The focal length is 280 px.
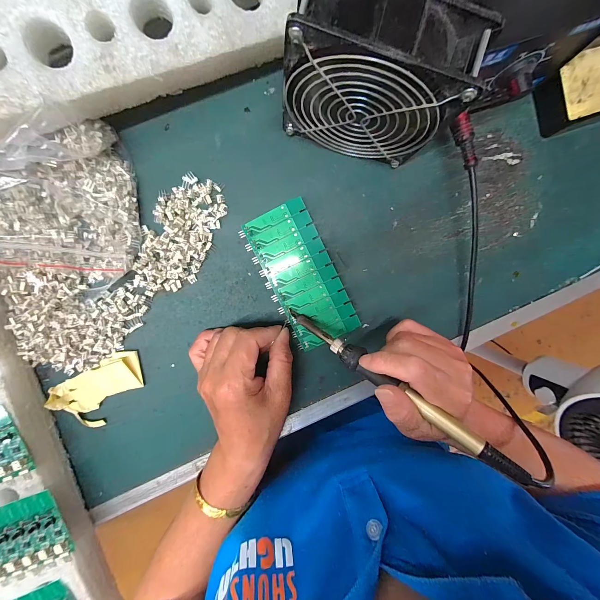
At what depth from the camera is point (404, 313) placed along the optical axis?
0.290m

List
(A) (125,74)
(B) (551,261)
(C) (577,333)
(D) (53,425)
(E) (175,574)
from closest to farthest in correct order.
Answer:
(A) (125,74) < (E) (175,574) < (D) (53,425) < (B) (551,261) < (C) (577,333)

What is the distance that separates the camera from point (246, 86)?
0.842ft

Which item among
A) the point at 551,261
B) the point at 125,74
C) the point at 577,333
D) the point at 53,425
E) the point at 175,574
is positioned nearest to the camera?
the point at 125,74

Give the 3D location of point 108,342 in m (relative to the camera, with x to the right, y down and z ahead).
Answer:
(-0.184, 0.041, 0.265)

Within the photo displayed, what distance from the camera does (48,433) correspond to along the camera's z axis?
26.1cm

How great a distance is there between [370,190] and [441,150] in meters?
0.081

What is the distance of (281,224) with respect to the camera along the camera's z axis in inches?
10.34

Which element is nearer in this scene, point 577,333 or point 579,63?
point 579,63

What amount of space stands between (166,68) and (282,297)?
7.80 inches

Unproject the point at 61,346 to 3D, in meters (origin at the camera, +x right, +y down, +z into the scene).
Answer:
(-0.219, 0.042, 0.252)

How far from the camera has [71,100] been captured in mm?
191

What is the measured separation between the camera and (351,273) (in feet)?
0.929

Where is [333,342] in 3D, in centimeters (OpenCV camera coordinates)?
(3.0, 3.8, 24.7)

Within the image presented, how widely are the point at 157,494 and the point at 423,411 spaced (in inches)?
10.99

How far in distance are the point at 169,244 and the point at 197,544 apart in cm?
26.6

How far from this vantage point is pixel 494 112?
27.4cm

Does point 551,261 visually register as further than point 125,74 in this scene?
Yes

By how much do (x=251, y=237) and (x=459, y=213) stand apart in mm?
213

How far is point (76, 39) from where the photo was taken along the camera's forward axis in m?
0.184

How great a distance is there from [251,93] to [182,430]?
0.339 meters

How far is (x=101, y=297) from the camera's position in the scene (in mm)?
259
